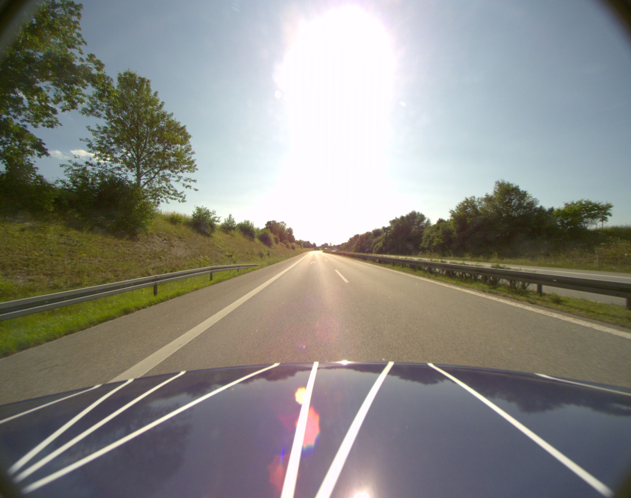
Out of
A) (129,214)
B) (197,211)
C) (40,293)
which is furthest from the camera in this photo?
(197,211)

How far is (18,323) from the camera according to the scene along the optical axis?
3882mm

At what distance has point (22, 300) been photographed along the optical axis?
6626 mm

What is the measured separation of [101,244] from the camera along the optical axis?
1192 centimetres

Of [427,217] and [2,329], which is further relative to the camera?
[427,217]

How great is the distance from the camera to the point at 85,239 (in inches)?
453

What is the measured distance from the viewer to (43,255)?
347 inches

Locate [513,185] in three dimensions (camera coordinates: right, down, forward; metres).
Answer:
(27.44, -9.22, 30.92)

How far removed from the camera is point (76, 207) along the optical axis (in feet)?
44.5

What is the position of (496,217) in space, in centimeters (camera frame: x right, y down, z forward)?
(2505, -476, 3079)

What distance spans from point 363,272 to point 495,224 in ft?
90.4

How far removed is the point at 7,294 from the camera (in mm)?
6446

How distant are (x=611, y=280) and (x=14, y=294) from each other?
83.3 feet

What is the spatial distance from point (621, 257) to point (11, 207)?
37980 mm

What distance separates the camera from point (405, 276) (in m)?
12.7

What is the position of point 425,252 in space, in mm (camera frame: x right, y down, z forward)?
(22778, 205, 46503)

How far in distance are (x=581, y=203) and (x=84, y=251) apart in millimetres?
39002

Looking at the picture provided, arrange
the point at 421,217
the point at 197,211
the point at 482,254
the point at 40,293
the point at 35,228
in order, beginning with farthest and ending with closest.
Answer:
1. the point at 421,217
2. the point at 482,254
3. the point at 197,211
4. the point at 35,228
5. the point at 40,293

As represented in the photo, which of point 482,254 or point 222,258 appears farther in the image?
point 482,254

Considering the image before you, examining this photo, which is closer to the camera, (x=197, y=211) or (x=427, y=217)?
(x=197, y=211)

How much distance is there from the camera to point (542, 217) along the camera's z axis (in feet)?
86.5

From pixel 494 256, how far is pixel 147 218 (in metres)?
37.1

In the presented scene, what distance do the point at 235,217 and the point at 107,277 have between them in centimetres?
3151
